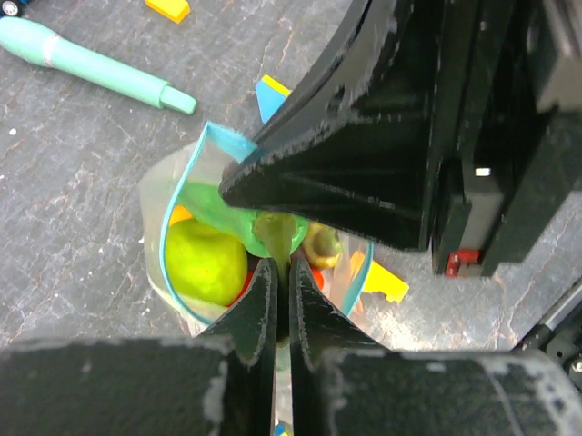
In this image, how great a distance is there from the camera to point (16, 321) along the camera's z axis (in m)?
0.41

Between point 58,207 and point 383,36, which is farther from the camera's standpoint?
point 58,207

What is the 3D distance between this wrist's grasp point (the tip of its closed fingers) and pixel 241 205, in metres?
0.03

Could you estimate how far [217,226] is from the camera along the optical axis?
171mm

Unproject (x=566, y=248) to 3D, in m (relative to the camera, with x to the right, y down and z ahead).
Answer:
(0.310, 0.034, 0.439)

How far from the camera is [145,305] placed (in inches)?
16.26

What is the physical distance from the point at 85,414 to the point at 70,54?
0.51 metres

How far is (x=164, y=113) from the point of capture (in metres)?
0.46

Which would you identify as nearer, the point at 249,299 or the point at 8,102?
the point at 249,299

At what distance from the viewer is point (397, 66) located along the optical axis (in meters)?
0.08

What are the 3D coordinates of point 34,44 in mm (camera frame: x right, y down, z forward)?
(-285, -193, 432)

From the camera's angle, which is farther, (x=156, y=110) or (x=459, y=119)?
(x=156, y=110)

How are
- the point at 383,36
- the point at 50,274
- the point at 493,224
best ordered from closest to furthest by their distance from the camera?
the point at 383,36
the point at 493,224
the point at 50,274

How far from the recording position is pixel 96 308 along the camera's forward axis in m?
0.41

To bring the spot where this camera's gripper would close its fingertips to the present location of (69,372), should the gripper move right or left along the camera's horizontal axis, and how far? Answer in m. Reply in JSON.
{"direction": "left", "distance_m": 0.016}

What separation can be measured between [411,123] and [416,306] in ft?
1.18

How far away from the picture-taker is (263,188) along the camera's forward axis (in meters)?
0.14

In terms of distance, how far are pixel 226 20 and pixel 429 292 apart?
0.41m

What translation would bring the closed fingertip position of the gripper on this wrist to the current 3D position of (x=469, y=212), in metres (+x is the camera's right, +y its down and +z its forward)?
(0.045, -0.020, -0.056)

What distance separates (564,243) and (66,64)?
596 mm

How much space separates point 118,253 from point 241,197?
12.78 inches

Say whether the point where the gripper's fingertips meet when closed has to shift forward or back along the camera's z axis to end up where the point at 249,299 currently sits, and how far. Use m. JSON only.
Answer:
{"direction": "back", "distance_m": 0.047}

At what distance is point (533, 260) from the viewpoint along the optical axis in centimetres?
43.5

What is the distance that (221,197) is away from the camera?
6.05 inches

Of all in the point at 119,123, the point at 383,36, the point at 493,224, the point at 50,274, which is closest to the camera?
the point at 383,36

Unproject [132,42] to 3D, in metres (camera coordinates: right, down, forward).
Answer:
(-0.194, -0.215, 0.479)

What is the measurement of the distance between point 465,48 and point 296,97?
61mm
